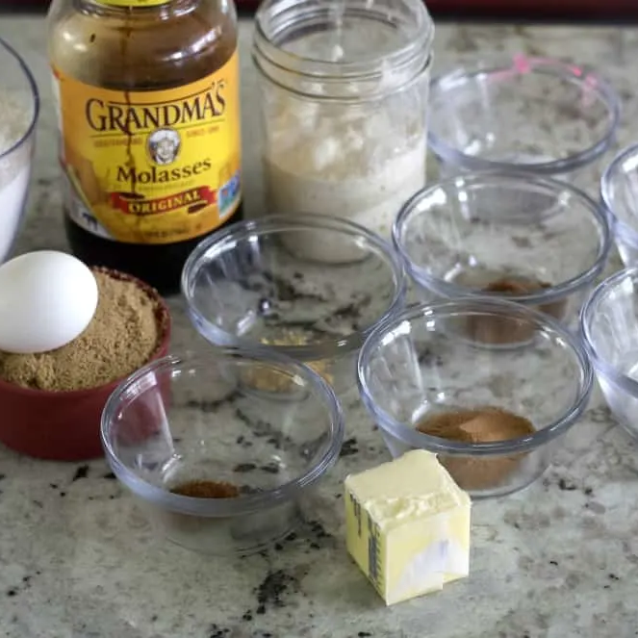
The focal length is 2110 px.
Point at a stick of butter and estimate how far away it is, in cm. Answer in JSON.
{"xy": [408, 526], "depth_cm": 82.4}
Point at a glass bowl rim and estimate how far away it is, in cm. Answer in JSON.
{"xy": [240, 500], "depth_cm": 84.6}
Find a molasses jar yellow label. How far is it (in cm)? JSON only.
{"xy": [151, 157], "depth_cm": 93.7}
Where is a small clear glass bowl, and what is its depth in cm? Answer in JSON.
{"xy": [222, 445], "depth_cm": 92.8}
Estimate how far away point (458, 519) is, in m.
0.833
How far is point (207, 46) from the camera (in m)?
0.926
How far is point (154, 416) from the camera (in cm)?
91.5
